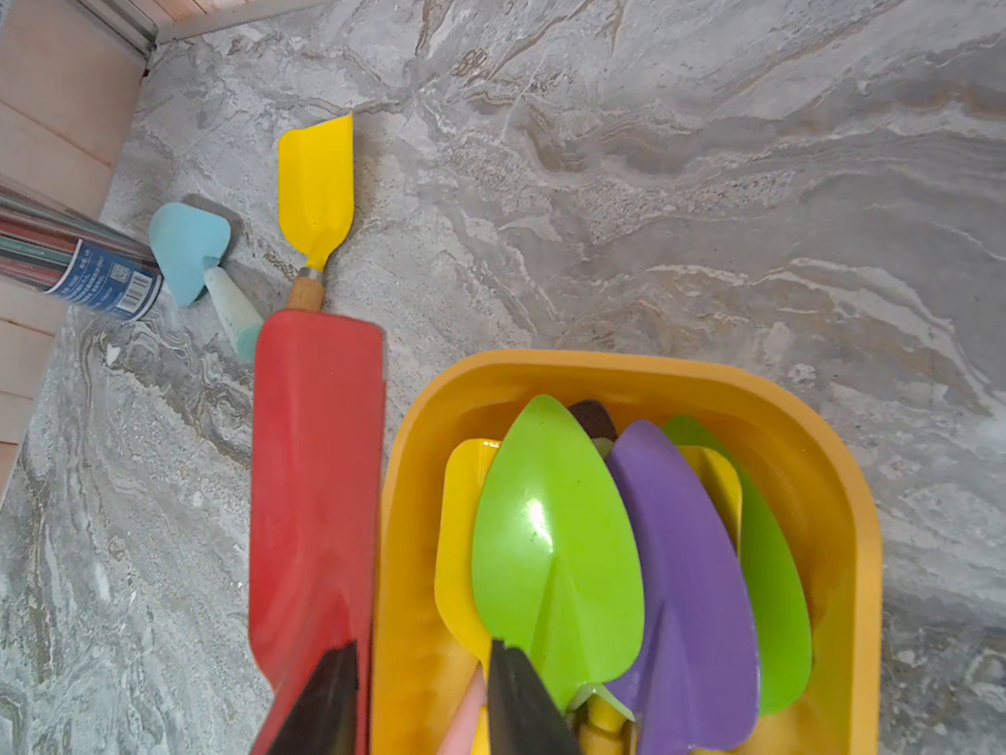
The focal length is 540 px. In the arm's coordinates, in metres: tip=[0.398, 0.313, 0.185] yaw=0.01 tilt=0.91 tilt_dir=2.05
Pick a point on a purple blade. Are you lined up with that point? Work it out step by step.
Purple blade: pixel (690, 684)
Where the gripper would land if lowered vertically: (594, 618)
Offset right in the image ≈ 0.029 m
Offset up in the image ≈ -0.017 m
Image right, in the arm's axes = (cos(yaw), sin(yaw)) = (cos(0.01), sin(0.01)) = (1.000, 0.010)
Image up, in the arm's axes = (-sin(yaw), cos(yaw)) = (-0.010, 1.000)
Move = offset right · image right + offset up · image up = 0.029 · (1.000, 0.010) + (-0.017) · (-0.010, 1.000) = (0.029, -0.017) m
Goal = tip + move = (0.398, 0.313) + (0.029, -0.017) = (0.427, 0.296) m
Length of the move = √(0.029² + (-0.017)²) = 0.034 m
Lined up (within 0.02 m)? 0.034 ≥ 0.02, so no
